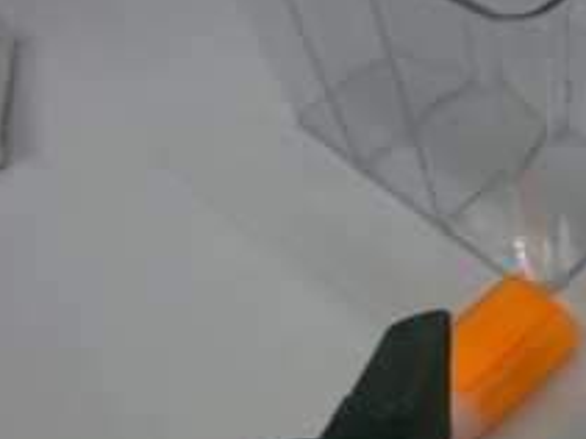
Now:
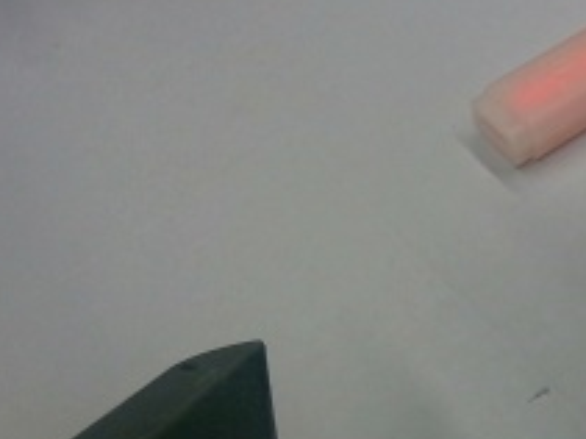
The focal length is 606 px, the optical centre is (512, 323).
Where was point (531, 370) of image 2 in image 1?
out of view
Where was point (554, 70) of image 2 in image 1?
out of view
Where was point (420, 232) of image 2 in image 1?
out of view
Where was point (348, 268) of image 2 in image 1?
out of view
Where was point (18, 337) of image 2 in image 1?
out of view
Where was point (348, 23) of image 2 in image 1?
[40, 398]
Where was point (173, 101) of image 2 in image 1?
out of view
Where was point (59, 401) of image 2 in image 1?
out of view
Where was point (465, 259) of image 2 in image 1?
out of view
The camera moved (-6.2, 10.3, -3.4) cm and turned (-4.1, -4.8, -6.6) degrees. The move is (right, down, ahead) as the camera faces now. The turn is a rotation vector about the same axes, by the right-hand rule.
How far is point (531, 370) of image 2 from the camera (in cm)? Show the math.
In image 1: out of view, so can't triangulate
Depth by eye ≈ 14.7 cm
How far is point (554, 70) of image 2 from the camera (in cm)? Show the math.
In image 1: out of view, so can't triangulate
Depth by eye ≈ 17.4 cm
